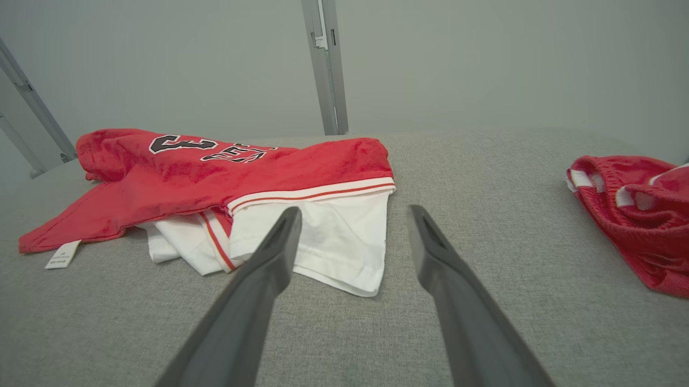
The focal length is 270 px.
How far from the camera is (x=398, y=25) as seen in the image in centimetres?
61.5

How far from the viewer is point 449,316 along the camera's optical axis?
0.070 meters

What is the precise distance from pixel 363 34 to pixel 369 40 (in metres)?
0.019

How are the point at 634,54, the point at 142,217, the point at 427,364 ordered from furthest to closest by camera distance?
the point at 634,54, the point at 142,217, the point at 427,364

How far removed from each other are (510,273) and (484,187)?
0.108 meters

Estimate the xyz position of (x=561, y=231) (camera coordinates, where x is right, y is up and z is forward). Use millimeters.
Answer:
(186, -35, 224)

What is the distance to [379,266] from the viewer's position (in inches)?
7.98

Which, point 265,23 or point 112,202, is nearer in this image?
point 112,202

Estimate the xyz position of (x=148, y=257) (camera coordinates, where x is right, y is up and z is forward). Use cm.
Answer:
(-18.6, -6.3, 24.9)

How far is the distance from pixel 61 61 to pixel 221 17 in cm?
56.2

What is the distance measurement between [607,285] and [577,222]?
0.066 m

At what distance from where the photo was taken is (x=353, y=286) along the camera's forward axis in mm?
191

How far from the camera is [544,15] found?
1.849ft

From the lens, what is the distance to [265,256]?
8.1cm

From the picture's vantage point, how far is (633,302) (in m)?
0.170

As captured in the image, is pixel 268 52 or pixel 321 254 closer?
pixel 321 254

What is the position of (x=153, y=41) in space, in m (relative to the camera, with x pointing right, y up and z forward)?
(-0.510, 0.399, 0.691)

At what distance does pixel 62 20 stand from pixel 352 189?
1001 mm

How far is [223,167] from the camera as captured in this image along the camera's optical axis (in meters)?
0.290

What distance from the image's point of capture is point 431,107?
71.3 centimetres

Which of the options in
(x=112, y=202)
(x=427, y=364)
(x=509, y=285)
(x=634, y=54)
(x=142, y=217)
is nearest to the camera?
(x=427, y=364)

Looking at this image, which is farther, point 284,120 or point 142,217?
point 284,120

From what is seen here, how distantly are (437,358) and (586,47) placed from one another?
78.3 cm
